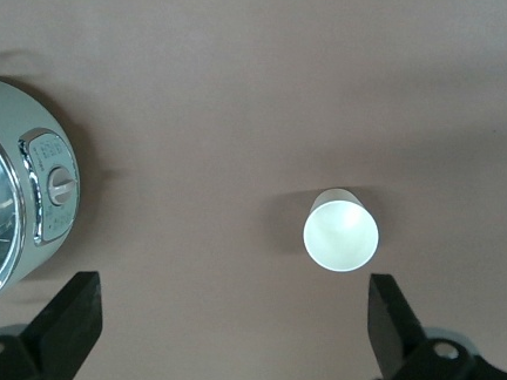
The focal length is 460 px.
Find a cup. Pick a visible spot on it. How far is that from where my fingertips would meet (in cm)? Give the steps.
Where the fingertips would meet: at (234, 297), depth ≈ 16.4 cm
Cup: at (342, 235), depth ≈ 46.1 cm
Ahead = object depth − fingertip depth = 46.1 − 16.4 = 29.7 cm
Right of the fingertips ≈ 9.0 cm
Down from the fingertips ≈ 4.9 cm
Total distance = √(ahead² + right² + down²) = √(29.7² + 9.0² + 4.9²) = 31.4 cm
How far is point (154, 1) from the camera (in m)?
0.531
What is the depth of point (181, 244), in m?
0.573
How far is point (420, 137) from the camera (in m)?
0.536
